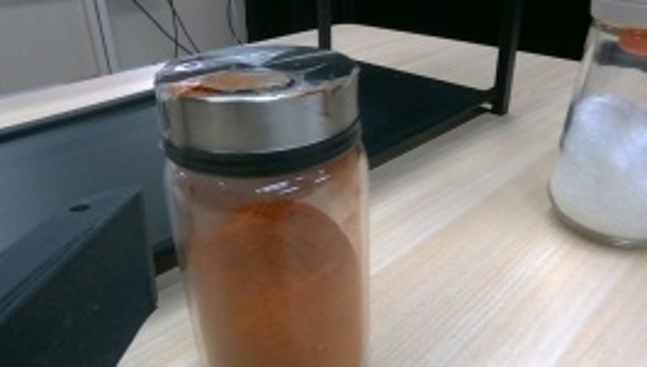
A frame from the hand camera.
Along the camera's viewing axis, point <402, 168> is 336 millimeters out.
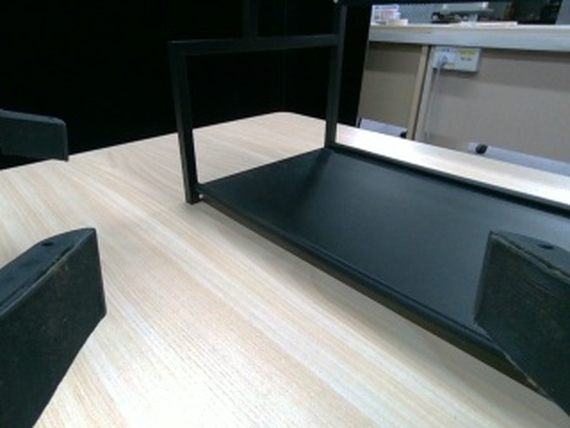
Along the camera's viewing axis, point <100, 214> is 343 millimeters out.
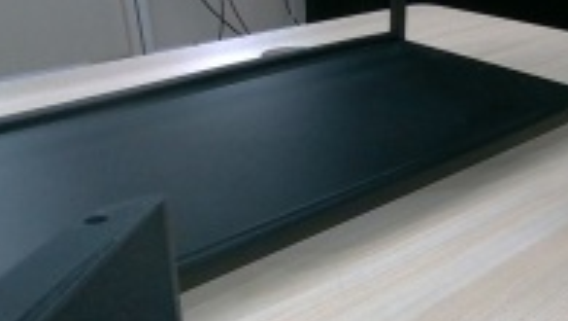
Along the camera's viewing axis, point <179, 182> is 339 millimeters out.
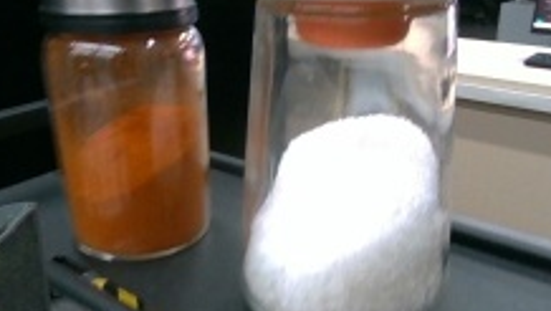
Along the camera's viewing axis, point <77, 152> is 212 millimeters out.
